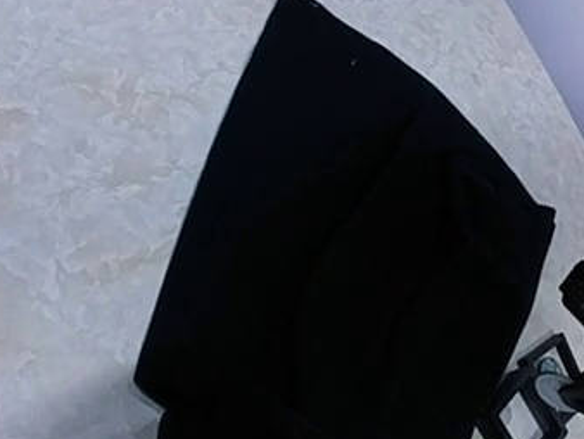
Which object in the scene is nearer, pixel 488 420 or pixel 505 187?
pixel 488 420

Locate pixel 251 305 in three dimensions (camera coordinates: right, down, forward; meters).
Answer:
(-0.024, 0.050, 0.357)

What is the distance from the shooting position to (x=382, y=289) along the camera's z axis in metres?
0.403

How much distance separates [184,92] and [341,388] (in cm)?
21.8

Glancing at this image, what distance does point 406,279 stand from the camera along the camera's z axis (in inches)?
16.53

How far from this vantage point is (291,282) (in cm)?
37.7

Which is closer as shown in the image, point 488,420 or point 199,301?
point 199,301

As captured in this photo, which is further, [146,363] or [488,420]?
[488,420]

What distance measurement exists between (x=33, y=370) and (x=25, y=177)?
0.350ft

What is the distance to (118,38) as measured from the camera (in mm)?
392

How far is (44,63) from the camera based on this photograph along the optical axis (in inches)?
13.96

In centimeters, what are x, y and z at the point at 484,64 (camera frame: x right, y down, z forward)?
(20.8, -17.5, 63.4)

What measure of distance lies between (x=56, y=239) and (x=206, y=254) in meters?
0.090

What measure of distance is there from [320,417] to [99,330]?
0.126 meters

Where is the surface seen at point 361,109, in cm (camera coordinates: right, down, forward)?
(5.5, -8.9, 48.2)

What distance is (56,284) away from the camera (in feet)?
1.001

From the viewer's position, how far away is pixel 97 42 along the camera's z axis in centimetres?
38.1

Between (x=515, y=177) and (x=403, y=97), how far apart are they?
0.477 ft

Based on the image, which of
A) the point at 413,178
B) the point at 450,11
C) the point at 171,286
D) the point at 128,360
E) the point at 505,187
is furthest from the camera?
the point at 450,11

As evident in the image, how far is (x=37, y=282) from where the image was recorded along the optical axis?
0.300 metres

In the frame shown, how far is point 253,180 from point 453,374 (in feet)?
0.630

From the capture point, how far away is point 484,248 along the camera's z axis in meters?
0.468

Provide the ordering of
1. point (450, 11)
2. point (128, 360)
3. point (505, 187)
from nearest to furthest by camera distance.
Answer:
point (128, 360), point (505, 187), point (450, 11)
